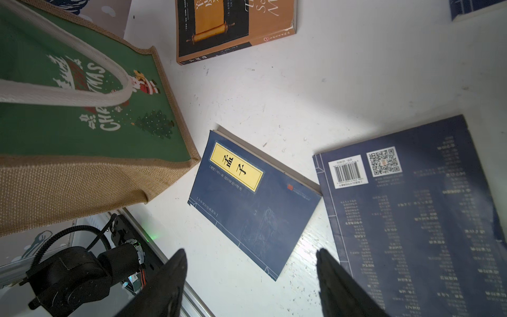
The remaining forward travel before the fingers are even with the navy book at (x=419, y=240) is 0.06 m.
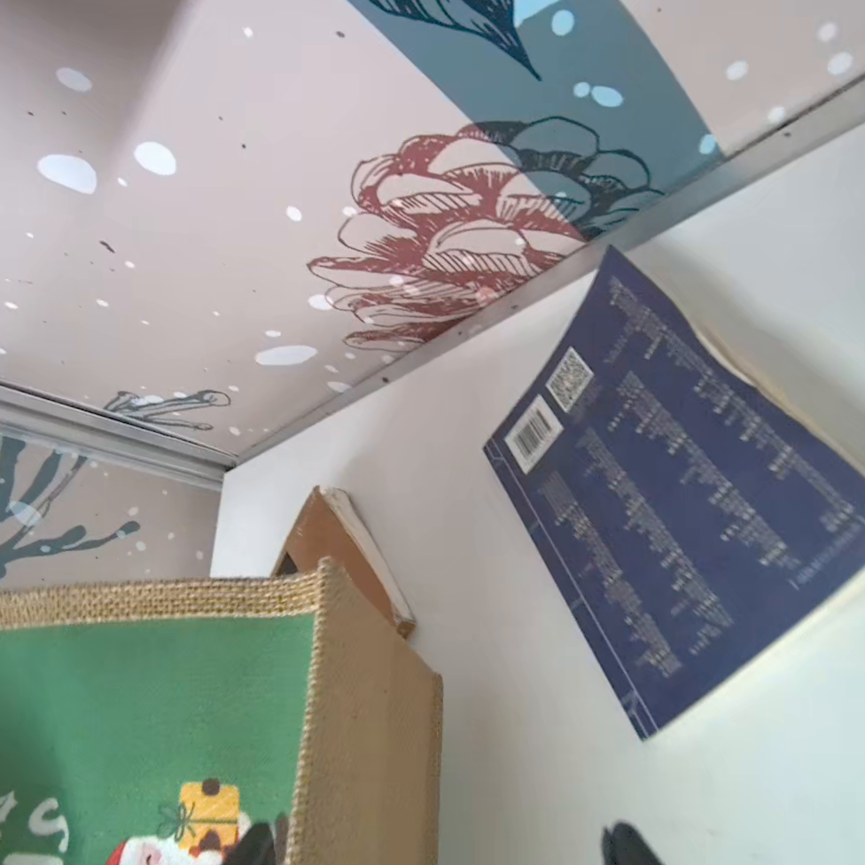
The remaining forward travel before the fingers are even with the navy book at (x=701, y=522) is 0.16 m.
